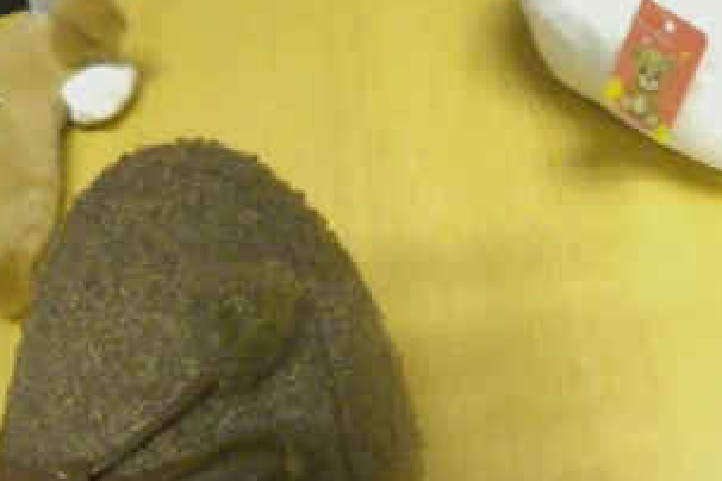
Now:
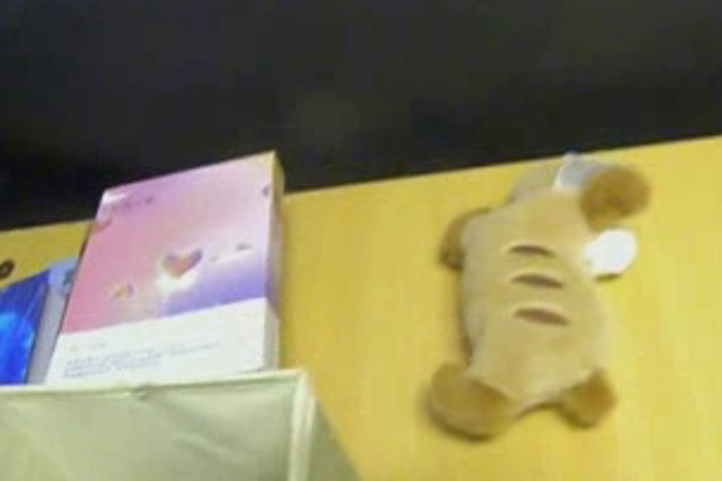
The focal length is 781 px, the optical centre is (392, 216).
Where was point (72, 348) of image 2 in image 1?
out of view
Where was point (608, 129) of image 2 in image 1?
out of view
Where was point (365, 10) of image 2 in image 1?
out of view
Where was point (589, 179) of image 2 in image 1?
[56, 8]
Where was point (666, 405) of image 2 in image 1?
hidden
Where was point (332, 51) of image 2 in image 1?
out of view
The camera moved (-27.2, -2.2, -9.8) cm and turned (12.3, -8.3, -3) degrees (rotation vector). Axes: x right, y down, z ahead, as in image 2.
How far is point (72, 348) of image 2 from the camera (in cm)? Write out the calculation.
Same point in image 1: out of view, so can't triangulate
Depth by eye ≈ 49.0 cm
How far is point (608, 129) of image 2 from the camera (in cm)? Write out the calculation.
Same point in image 1: out of view, so can't triangulate
Depth by eye ≈ 76.3 cm
